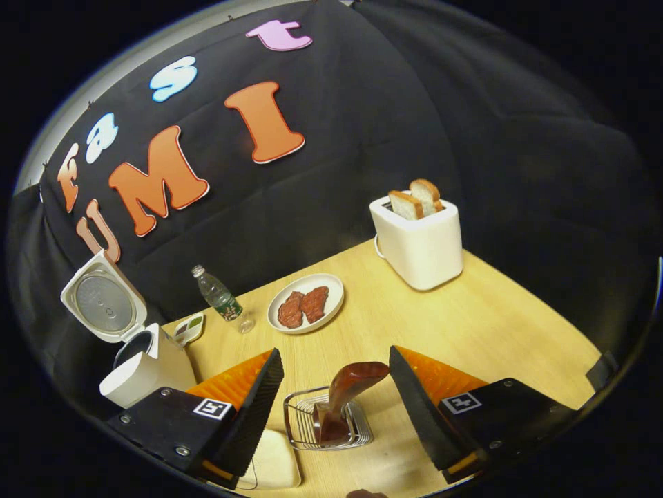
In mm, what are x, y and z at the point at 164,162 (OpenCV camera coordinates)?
(-523, -315, 491)

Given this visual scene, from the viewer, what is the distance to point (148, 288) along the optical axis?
674mm

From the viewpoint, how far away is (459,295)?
0.349 m

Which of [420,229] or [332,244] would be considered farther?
[332,244]

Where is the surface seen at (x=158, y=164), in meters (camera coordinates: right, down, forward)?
(-0.547, -0.311, 0.487)

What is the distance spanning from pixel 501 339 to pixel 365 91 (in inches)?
30.37

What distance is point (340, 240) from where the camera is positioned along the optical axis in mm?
731

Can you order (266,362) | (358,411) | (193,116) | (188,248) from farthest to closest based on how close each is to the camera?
(188,248)
(193,116)
(358,411)
(266,362)

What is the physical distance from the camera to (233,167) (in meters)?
0.565

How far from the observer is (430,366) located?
0.100 metres

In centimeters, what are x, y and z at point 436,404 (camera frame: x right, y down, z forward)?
(4.6, 7.6, 6.5)

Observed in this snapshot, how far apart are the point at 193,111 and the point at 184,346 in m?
0.840

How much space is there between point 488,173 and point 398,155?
29.9cm

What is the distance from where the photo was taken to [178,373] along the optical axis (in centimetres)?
30.4

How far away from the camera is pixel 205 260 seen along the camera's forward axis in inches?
26.56

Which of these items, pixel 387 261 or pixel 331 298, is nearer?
pixel 331 298

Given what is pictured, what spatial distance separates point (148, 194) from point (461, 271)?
0.921 m

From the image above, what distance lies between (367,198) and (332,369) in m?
0.559

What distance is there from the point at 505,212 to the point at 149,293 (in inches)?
54.12

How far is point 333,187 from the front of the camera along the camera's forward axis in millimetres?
649

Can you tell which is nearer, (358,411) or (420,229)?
(358,411)

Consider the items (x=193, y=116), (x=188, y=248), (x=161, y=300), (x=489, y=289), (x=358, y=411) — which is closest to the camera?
(x=358, y=411)

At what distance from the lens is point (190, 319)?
0.663m
